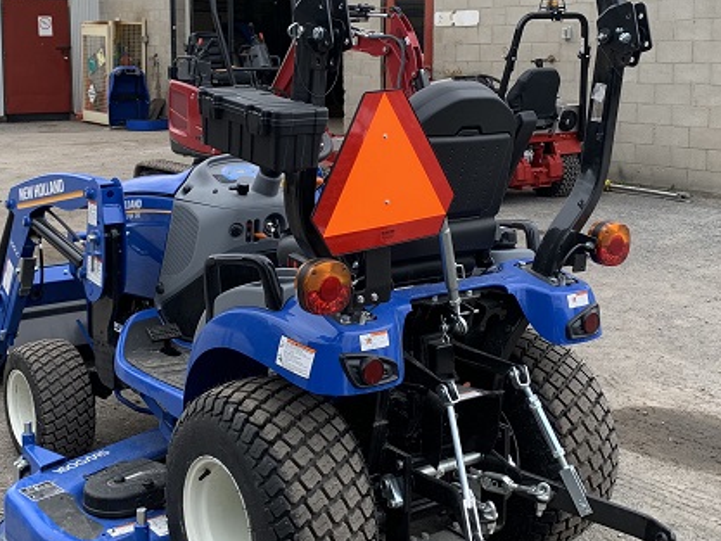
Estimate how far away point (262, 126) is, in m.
2.490
